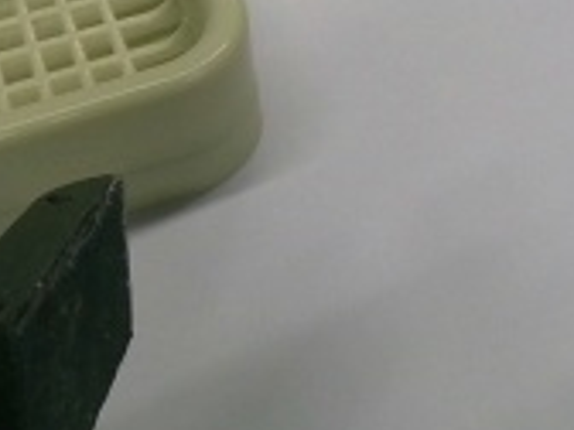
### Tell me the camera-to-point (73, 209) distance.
Approx. 3.5 in.

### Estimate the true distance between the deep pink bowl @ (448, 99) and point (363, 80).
I don't see a deep pink bowl.

